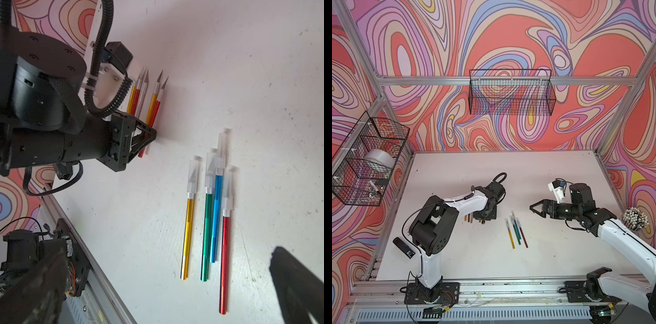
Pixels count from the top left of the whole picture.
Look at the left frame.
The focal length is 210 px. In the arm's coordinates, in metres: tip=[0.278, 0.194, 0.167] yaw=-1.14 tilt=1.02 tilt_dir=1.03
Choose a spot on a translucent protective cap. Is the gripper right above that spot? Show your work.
Translucent protective cap: pixel (194, 176)
Where the gripper would land: (280, 235)
Error right in the picture ≈ -0.100 m
Error up in the picture ≈ 0.065 m
Picture right, in the arm's axes = (cos(yaw), sin(yaw)) = (cos(-1.14), sin(-1.14)) = (0.418, -0.909)
Picture up, in the arm's axes = (-sin(yaw), cos(yaw)) = (0.909, 0.418)
Move = error right × picture right + error up × picture up = -0.100 × (0.418, -0.909) + 0.065 × (0.909, 0.418) = (0.017, 0.118) m
Goal = tip + move = (0.278, 0.194) + (0.017, 0.118) = (0.295, 0.312) m
Distance to move = √(0.017² + 0.118²) = 0.119 m
Lined up (within 0.02 m)? 0.119 ≥ 0.02, so no
